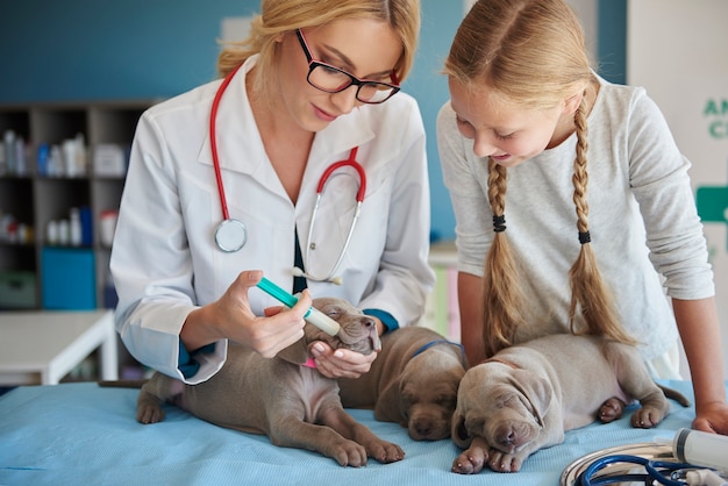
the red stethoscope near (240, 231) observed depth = 1.5 m
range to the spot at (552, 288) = 1.5 m
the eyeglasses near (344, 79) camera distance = 1.4 m
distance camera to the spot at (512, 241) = 1.5 m
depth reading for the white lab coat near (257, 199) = 1.5 m
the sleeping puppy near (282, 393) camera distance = 1.4 m
